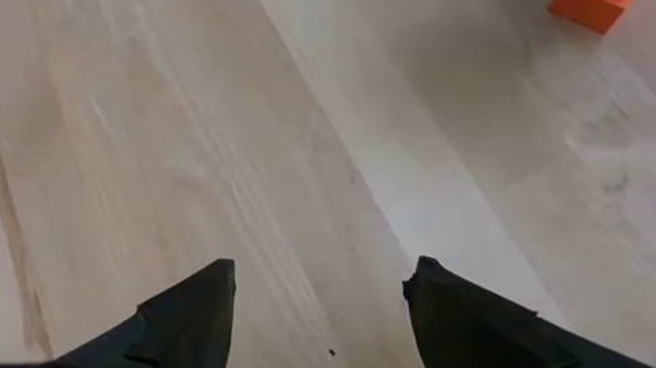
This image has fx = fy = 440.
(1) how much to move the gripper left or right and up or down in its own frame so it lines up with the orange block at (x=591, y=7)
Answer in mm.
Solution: 139 millimetres to the right, 68 millimetres up.
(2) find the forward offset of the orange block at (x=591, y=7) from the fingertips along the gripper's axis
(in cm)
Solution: ~13.7 centimetres.
